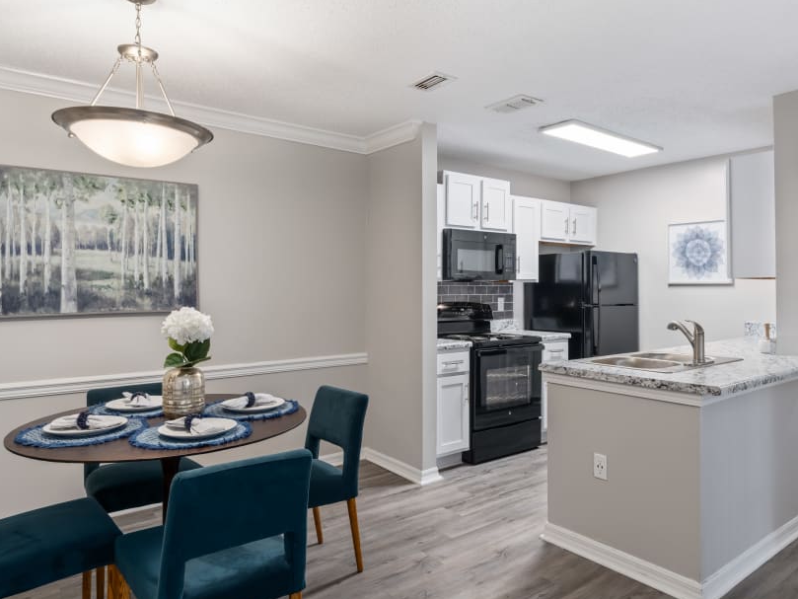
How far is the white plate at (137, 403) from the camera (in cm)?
245.7
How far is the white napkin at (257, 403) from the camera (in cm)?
252.5
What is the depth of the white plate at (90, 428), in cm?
204.5
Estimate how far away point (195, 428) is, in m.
2.023
